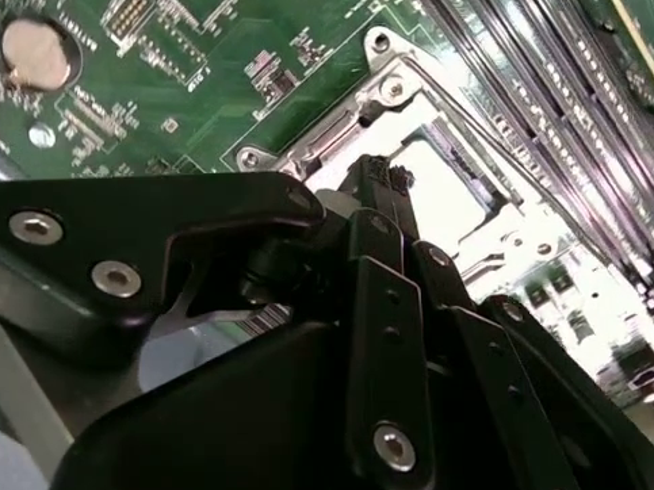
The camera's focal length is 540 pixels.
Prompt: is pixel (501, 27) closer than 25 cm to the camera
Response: Yes.

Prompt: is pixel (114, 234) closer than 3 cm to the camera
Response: No.

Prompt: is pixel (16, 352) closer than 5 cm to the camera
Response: No.

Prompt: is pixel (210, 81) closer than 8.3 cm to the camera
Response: No.

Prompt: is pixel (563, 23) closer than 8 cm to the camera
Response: No.

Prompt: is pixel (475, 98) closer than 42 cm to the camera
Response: Yes.

